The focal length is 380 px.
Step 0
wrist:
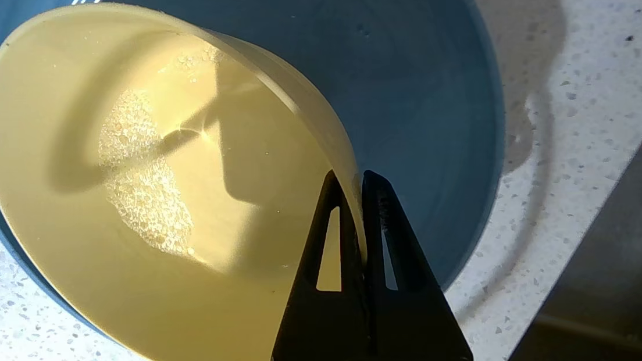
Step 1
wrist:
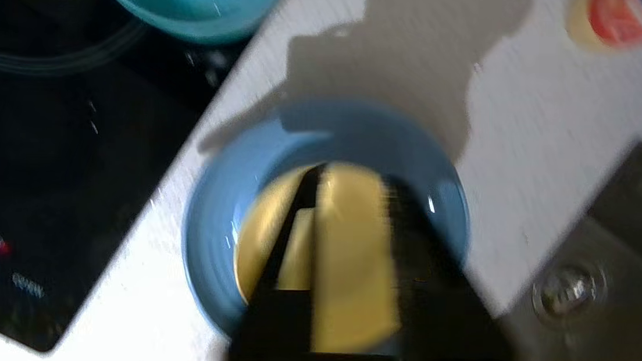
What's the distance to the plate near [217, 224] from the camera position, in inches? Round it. About 10 inches
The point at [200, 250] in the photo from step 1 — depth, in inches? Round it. About 10 inches
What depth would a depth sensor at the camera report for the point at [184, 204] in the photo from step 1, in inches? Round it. About 10 inches
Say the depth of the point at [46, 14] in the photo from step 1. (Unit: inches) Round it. About 9 inches
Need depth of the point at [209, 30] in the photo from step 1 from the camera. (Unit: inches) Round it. About 8 inches
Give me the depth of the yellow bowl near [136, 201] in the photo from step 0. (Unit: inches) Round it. About 6 inches
